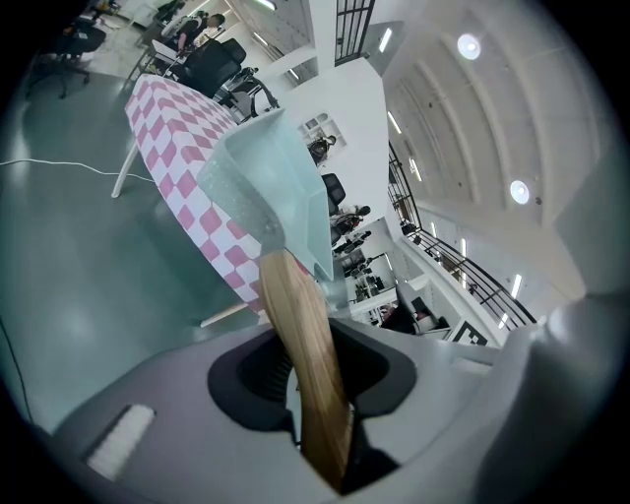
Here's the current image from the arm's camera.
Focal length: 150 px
The spot at pixel x=379, y=257 — depth?
The spot at pixel x=379, y=257 appears at a camera distance of 7.17 m.

Tell me how far into the scene the spot at pixel x=216, y=243 sits, measured from the camera.
In this image, the depth of the spot at pixel x=216, y=243 is roughly 0.45 m.

Give the depth of the spot at pixel x=356, y=168 relative to the camera.
From where the picture was taken, the spot at pixel x=356, y=168 is about 3.29 m away.

If you measured straight from the spot at pixel x=356, y=168 to the spot at pixel x=387, y=270 with a ruler, what would you get?
The Euclidean distance from the spot at pixel x=356, y=168 to the spot at pixel x=387, y=270 measures 5.79 m.

